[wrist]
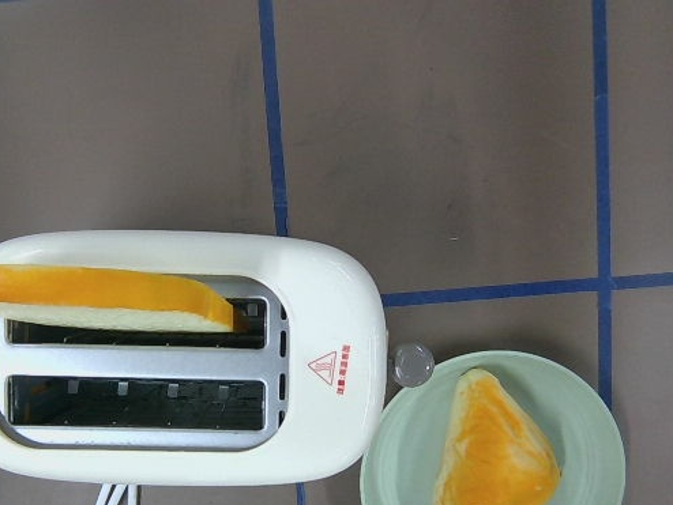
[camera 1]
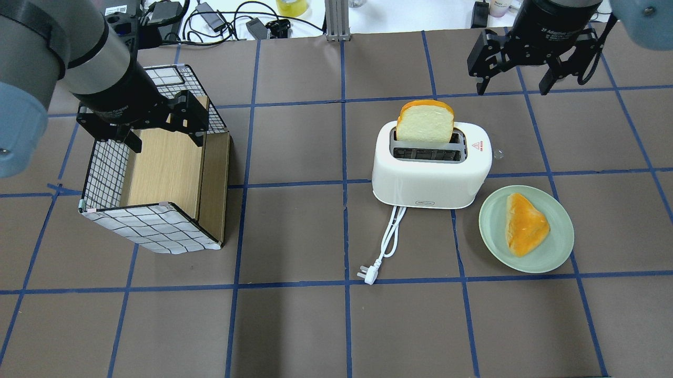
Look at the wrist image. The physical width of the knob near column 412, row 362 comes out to 2.3 cm.
